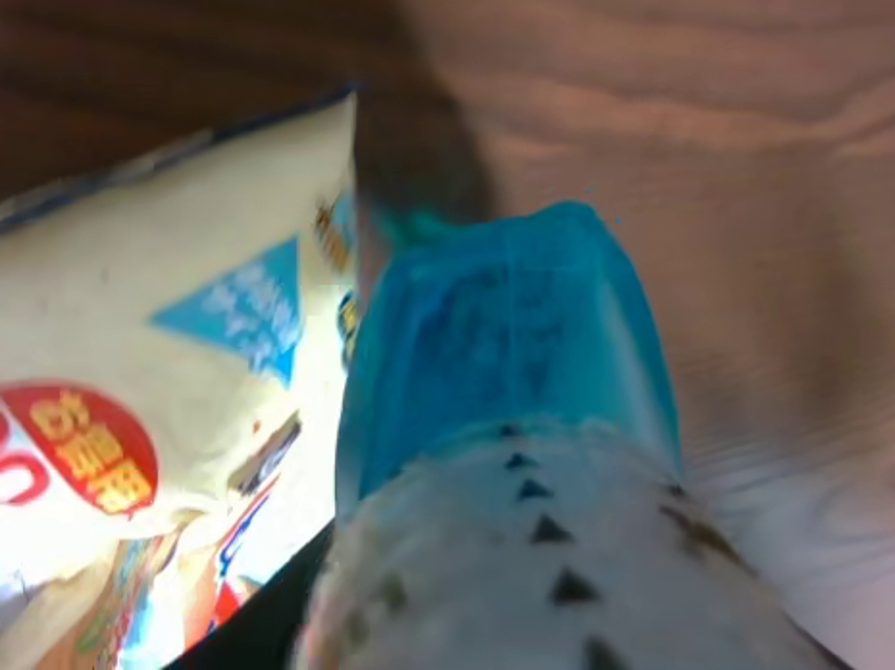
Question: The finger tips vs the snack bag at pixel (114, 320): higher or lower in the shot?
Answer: In the shot, the finger tips appear lower than the snack bag at pixel (114, 320).

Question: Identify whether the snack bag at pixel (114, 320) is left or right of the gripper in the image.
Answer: Pretty sure it's left.

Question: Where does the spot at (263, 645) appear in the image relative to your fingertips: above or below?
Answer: The spot at (263, 645) appears below the fingertips in the image.

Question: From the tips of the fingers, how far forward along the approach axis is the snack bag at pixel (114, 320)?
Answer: 2.7 cm forward.

